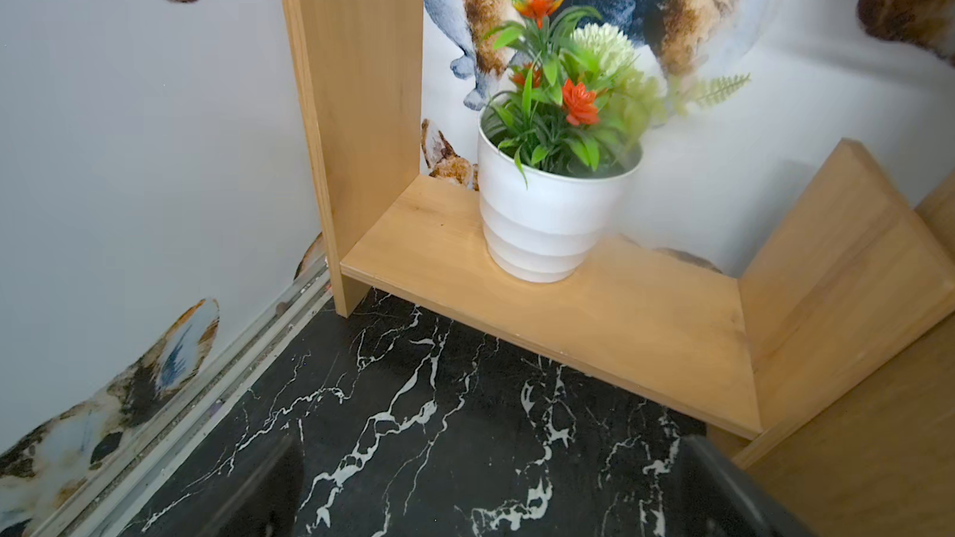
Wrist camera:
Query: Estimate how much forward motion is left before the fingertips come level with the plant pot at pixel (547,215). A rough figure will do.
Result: ~20 cm
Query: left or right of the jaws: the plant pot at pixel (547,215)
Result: Right
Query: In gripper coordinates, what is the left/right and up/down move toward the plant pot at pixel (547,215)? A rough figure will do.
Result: Right by 4 cm, down by 3 cm
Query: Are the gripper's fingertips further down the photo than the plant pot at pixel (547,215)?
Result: Yes
